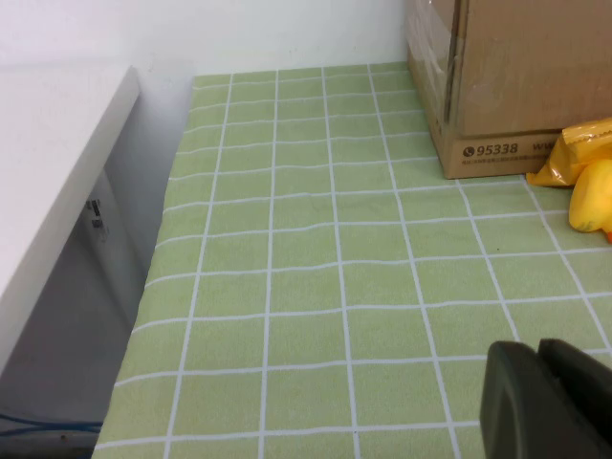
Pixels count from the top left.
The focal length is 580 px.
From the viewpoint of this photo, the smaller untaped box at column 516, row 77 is 382 mm away.
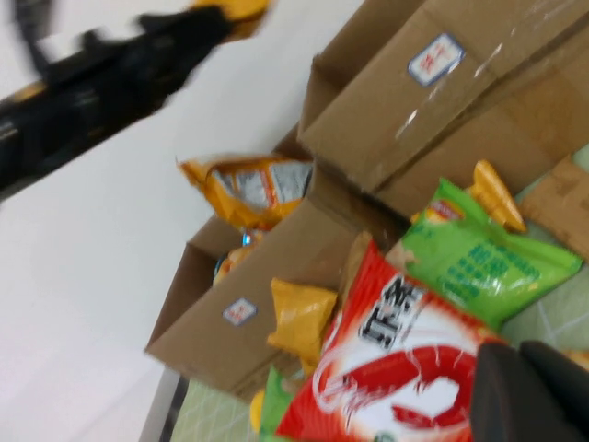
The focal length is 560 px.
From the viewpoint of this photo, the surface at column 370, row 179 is 509 mm away.
